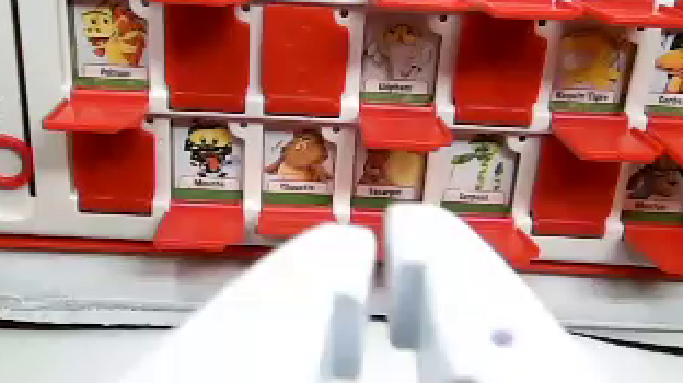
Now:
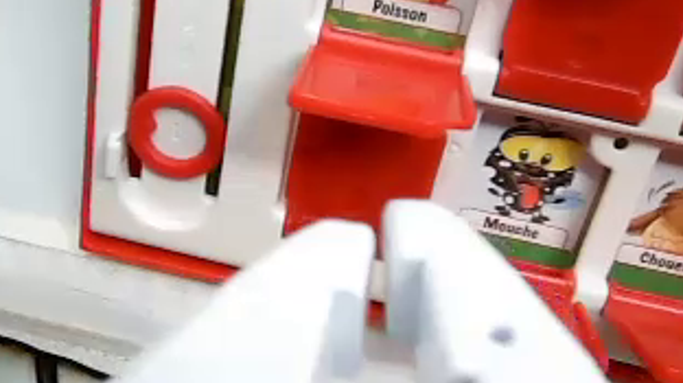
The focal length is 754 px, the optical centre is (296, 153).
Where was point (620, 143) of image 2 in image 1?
[243, 124]
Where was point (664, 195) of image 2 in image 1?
[280, 149]
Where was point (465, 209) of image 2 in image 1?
[181, 177]
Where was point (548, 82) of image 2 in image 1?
[194, 97]
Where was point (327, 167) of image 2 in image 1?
[98, 167]
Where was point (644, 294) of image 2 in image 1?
[280, 205]
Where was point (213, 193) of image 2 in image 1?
[34, 193]
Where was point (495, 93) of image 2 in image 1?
[169, 107]
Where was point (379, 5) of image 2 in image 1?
[104, 71]
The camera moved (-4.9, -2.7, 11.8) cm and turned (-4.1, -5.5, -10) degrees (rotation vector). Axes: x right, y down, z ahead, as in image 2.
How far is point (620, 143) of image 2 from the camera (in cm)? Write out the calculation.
Match in image 1: (243, 124)
Lens distortion: small
Without the rotation = (243, 124) rotated by (4.1, 5.5, 10) degrees = (326, 68)
Shift in x = 326 - 620 = -294 px
Pixels from centre = 326 - 296 = 30 px
Depth = (focal length * move right - pixels from centre * move ahead) / shift = (754 * (-4.9) - 30 * 11.8) / (-294) = (-3694.6 - 354) / (-294) = -4048.6 / (-294) = 13.8 cm
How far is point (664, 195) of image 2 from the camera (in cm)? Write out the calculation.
Match in image 1: (280, 149)
Lens distortion: small
Without the rotation = (280, 149) rotated by (4.1, 5.5, 10) degrees = (358, 99)
Shift in x = 358 - 664 = -306 px
Pixels from centre = 358 - 296 = 62 px
Depth = (focal length * move right - pixels from centre * move ahead) / shift = (754 * (-4.9) - 62 * 11.8) / (-306) = (-3694.6 - 731.6) / (-306) = -4426.2 / (-306) = 14.5 cm
